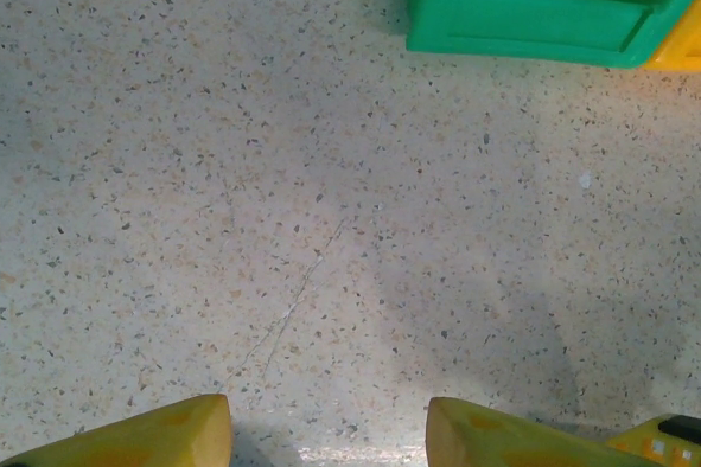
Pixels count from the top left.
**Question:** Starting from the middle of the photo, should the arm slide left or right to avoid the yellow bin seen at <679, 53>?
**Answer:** Left.

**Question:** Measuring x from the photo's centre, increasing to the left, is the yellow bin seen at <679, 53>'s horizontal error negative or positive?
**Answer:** Negative.

